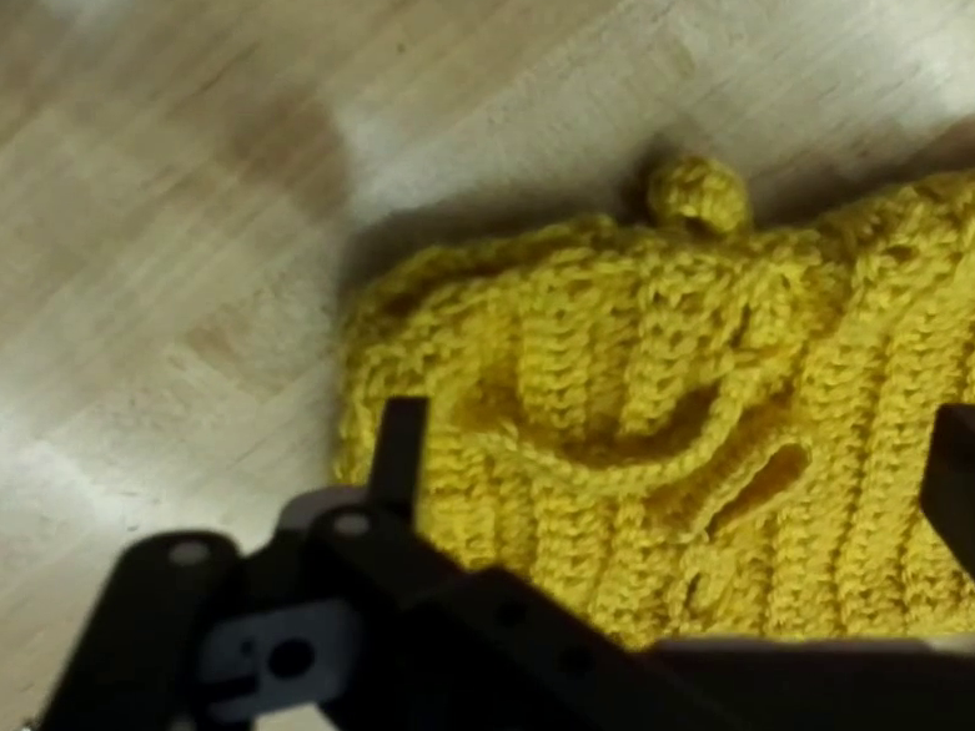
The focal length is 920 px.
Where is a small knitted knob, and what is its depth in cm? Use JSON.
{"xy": [699, 203], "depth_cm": 19.7}
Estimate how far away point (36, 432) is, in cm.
20.3
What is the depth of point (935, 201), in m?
0.210
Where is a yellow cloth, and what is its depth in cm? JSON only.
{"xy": [689, 372], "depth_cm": 21.7}
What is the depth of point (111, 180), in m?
0.179
